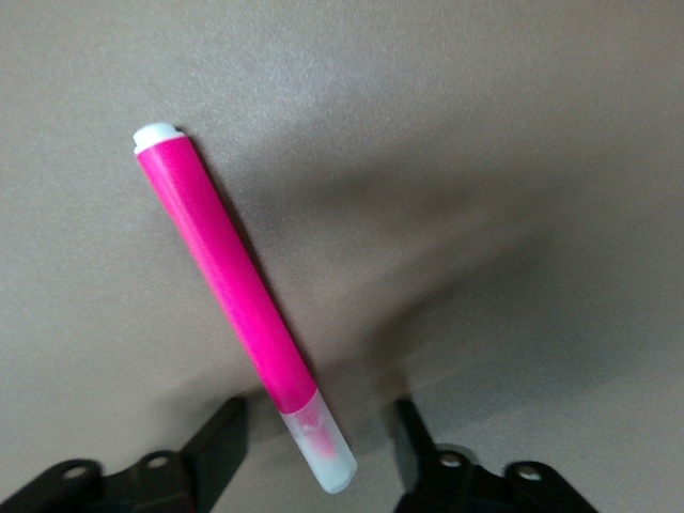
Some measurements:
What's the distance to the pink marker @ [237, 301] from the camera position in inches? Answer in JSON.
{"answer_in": 4.8}
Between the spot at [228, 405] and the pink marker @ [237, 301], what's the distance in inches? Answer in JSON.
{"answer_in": 1.8}
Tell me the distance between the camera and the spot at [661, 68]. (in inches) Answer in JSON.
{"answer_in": 4.6}
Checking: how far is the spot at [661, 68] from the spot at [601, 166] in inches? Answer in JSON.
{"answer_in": 1.1}
